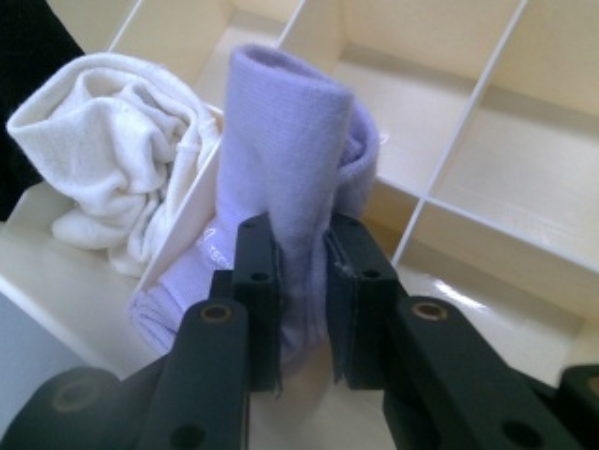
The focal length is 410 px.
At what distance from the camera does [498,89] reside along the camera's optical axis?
0.496 feet

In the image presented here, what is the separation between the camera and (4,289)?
8.7cm

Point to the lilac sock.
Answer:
[291,177]

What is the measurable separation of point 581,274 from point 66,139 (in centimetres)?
13.4

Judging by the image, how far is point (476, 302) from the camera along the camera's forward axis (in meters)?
0.14

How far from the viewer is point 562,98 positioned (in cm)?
14.2

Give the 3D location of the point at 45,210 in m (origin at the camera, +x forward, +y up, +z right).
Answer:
(0.136, 0.005, -0.090)

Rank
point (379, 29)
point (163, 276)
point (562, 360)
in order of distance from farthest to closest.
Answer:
point (379, 29)
point (562, 360)
point (163, 276)

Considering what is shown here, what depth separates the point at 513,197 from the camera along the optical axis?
144mm

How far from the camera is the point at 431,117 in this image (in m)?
0.15

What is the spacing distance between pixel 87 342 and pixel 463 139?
135mm

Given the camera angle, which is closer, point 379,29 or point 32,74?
point 32,74

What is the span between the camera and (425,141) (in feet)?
0.51

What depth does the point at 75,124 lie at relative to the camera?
0.360 feet

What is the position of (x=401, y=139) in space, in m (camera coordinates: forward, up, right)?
(0.156, 0.032, 0.038)

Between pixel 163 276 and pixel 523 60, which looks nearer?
pixel 163 276

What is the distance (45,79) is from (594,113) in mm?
176

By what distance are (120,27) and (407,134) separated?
14.6cm
